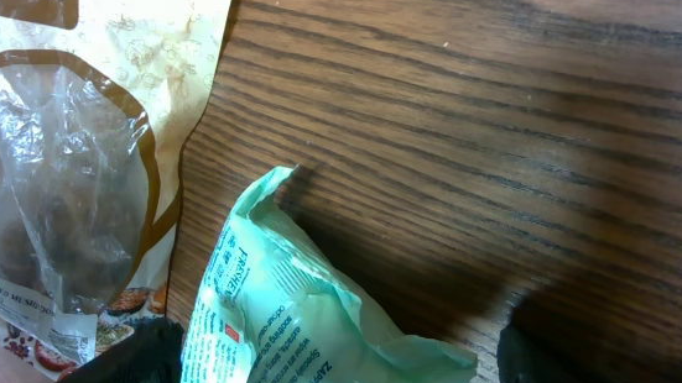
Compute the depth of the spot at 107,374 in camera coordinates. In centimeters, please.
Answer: It's roughly 6.8 centimeters from the lens.
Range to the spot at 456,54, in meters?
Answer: Approximately 0.096 meters.
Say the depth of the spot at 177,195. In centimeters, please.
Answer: Roughly 15.8 centimeters.
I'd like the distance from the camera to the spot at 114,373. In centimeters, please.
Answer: Looks like 6.9 centimeters.
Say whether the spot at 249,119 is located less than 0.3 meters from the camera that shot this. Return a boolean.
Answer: true
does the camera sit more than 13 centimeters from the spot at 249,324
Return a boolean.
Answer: false
